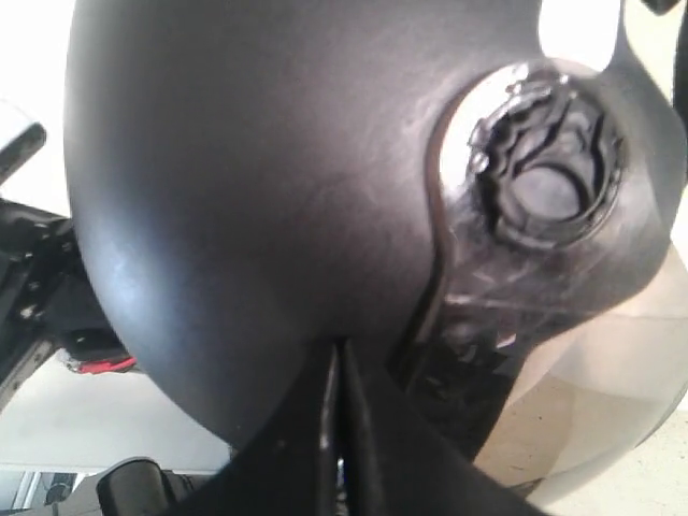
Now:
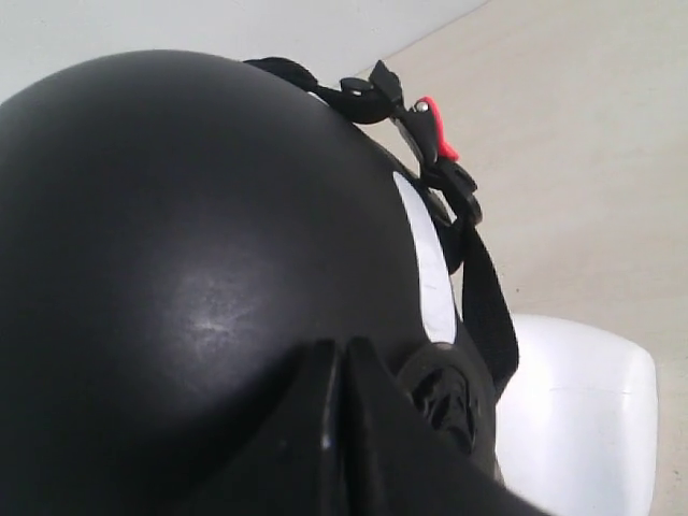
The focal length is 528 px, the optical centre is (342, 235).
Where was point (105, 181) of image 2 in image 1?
out of view
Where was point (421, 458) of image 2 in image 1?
on the gripper
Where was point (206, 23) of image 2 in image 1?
out of view
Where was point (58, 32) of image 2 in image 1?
out of view
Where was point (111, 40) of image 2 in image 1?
out of view
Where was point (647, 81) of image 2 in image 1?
out of view
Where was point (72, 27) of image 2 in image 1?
out of view
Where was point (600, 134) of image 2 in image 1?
out of view
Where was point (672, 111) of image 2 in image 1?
out of view
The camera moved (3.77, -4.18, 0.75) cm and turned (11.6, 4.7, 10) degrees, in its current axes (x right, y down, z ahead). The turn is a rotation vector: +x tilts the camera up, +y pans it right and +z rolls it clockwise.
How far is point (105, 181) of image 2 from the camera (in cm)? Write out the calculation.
Same point in image 1: out of view, so can't triangulate
Depth: about 10.8 cm
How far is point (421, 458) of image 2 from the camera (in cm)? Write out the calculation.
Same point in image 1: it moves with the camera, so can't triangulate
Depth: about 7.2 cm
